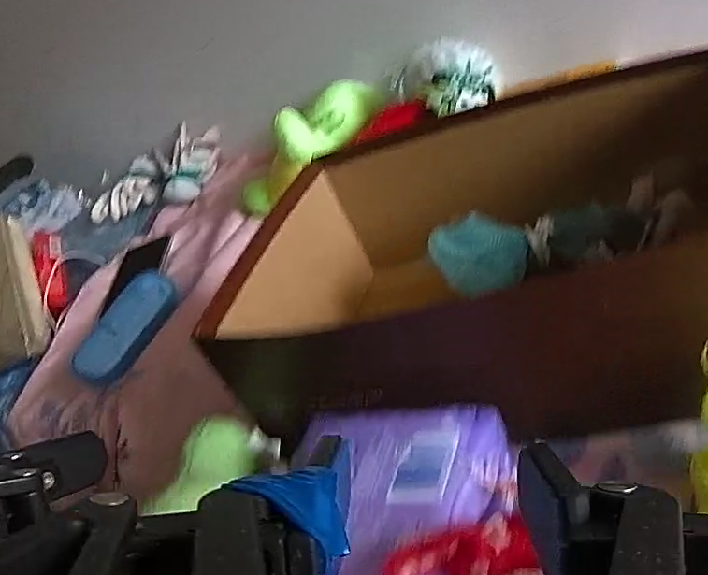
Is the gap between the camera and the purple packet at (412, 479) smaller than 0.7 metres? Reply YES or NO.

YES

Need to know the nearer one: pixel (340, 64) or the teal soft toy at (473, 254).

the teal soft toy at (473, 254)

How much greater is the camera distance to pixel (508, 37) than to pixel (542, 273)? Roughly is fine.

0.27 metres

Which is nearer to us in this shot, pixel (600, 21) or the brown cardboard box at (562, 366)?

the brown cardboard box at (562, 366)

What distance is pixel (260, 196) from the camera at? Roughly is fine.

0.79 metres

